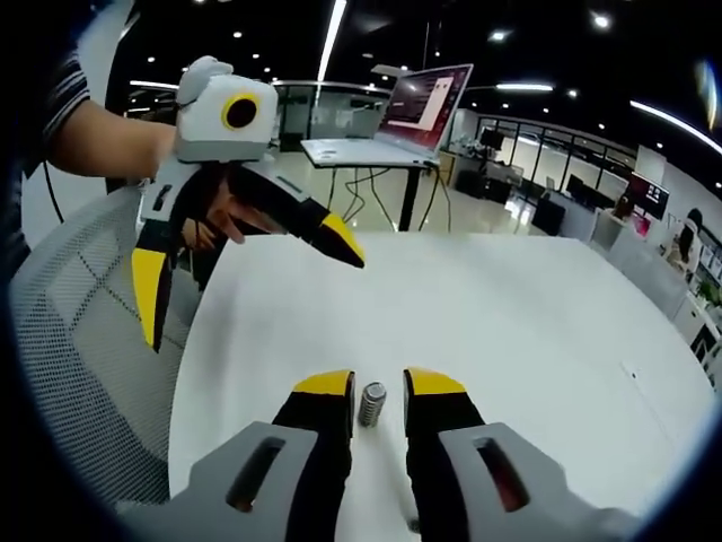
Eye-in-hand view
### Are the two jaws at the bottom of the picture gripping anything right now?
They don't seem to be gripping anything; they're open on either side of a small ridged metal piece.

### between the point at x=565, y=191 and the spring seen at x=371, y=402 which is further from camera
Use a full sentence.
Of the point at x=565, y=191 and the spring seen at x=371, y=402, the more distant from the viewpoint is the point at x=565, y=191.

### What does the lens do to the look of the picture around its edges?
Fisheye curving with dark corners

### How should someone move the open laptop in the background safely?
Close the lid and lift it with both hands, minding any cables.

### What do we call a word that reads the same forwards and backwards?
A palindrome

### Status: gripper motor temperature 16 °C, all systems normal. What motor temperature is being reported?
16 °C

